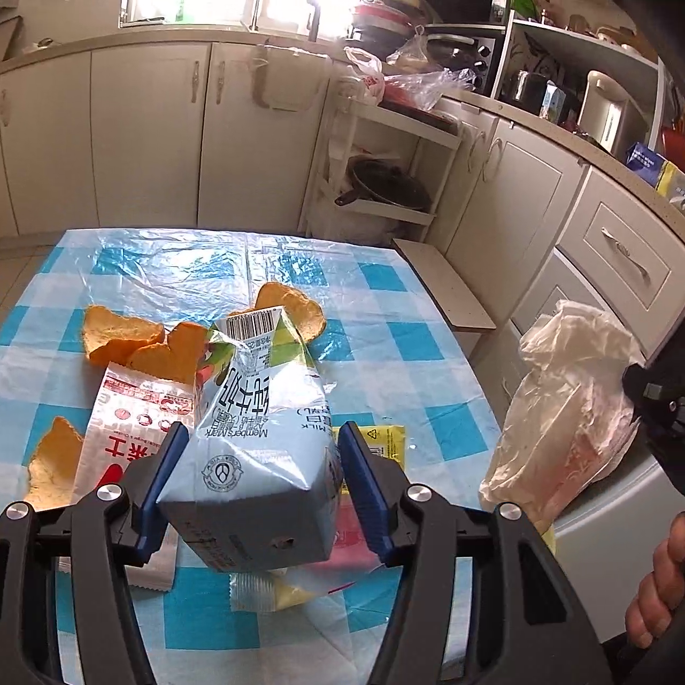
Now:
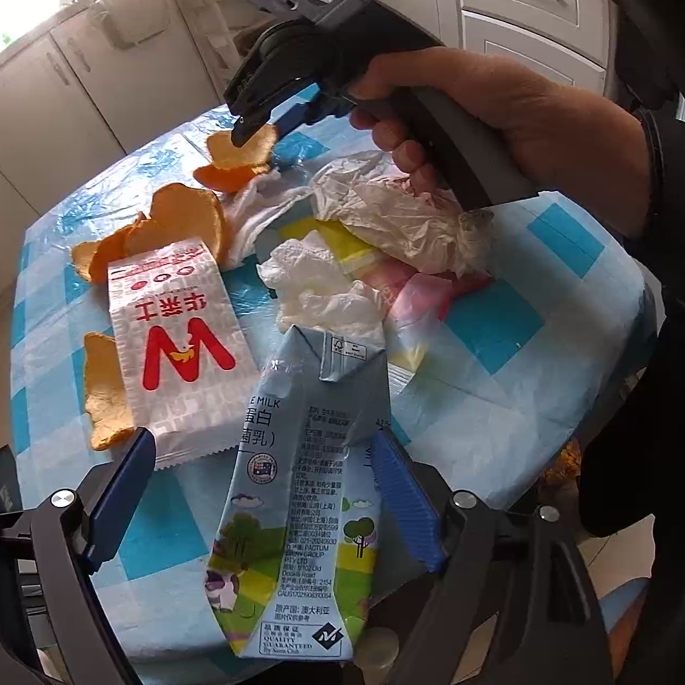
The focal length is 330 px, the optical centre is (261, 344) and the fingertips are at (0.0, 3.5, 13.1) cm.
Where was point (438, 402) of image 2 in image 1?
[296, 632]
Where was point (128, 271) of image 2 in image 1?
[121, 384]
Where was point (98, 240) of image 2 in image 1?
[115, 319]
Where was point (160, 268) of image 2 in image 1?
[147, 405]
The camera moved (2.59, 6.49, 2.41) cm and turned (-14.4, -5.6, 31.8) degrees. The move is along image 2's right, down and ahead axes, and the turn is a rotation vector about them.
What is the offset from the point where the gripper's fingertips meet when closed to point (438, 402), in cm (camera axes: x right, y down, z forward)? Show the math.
Match in image 1: (296, 632)
Lens distortion: too large to triangulate
Estimated depth ≈ 14.1 cm
Right of the camera ≈ 8.5 cm
Down from the camera ≈ 2.8 cm
From the fingertips = (right, down, depth) - fingertips = (8.5, 2.8, 14.1) - (0.0, 3.5, 13.1) = (8.5, -0.7, 1.0) cm
Between the fingers? no
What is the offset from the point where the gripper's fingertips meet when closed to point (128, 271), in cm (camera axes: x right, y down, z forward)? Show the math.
Match in image 1: (121, 384)
Lens distortion: too large to triangulate
Estimated depth ≈ 19.9 cm
Right of the camera ≈ -8.7 cm
Down from the camera ≈ -4.8 cm
From the fingertips = (right, down, depth) - fingertips = (-8.7, -4.8, 19.9) - (0.0, 3.5, 13.1) = (-8.7, -8.3, 6.8) cm
Between the fingers? no
